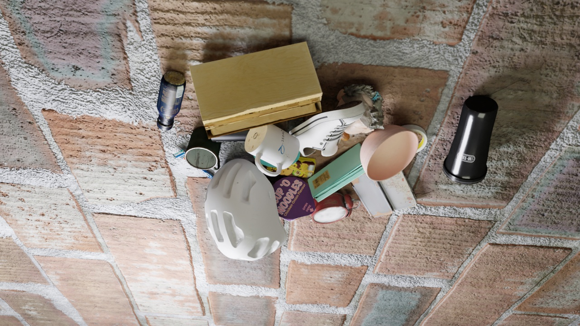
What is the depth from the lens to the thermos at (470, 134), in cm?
101.1
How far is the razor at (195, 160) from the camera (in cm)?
118.1
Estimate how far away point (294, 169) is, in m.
1.145
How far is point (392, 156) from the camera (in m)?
0.977
